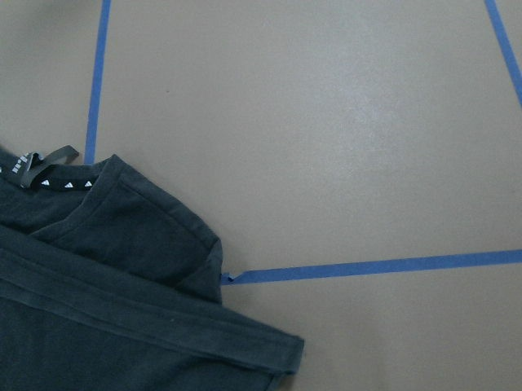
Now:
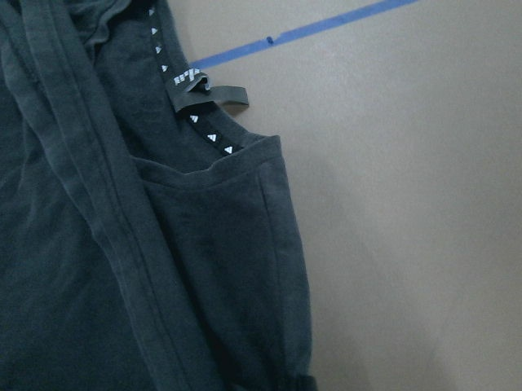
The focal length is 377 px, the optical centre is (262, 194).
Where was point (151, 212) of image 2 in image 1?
out of view
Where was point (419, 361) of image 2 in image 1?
out of view
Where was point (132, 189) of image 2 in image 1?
out of view
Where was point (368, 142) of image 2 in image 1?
out of view
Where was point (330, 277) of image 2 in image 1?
out of view
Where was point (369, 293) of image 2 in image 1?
out of view
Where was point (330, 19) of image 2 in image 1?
[299, 269]
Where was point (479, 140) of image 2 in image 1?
out of view
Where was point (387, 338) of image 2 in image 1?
out of view
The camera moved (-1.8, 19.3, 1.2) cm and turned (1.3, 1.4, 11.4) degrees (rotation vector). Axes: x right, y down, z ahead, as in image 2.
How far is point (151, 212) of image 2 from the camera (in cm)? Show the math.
Same point in image 1: out of view, so can't triangulate
Depth by eye ~ 22.2 cm
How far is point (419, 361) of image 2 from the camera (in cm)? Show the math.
Same point in image 1: out of view, so can't triangulate
Depth by eye ~ 19.7 cm
